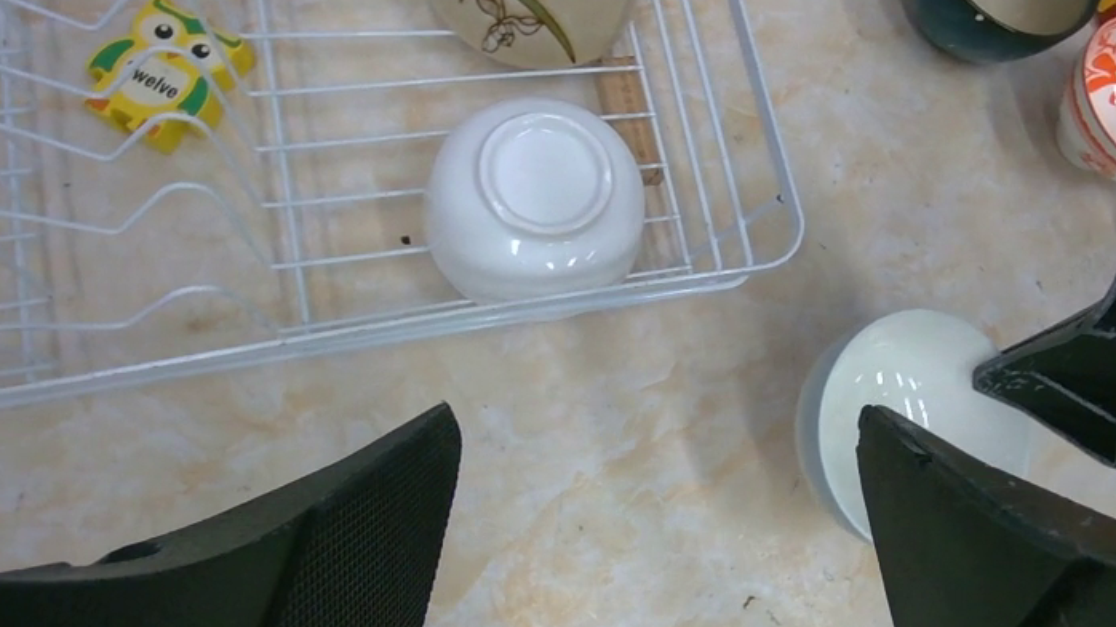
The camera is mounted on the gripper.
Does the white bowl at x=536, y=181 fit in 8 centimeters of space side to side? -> Nope
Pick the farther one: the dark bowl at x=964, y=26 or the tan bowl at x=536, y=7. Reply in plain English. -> the dark bowl
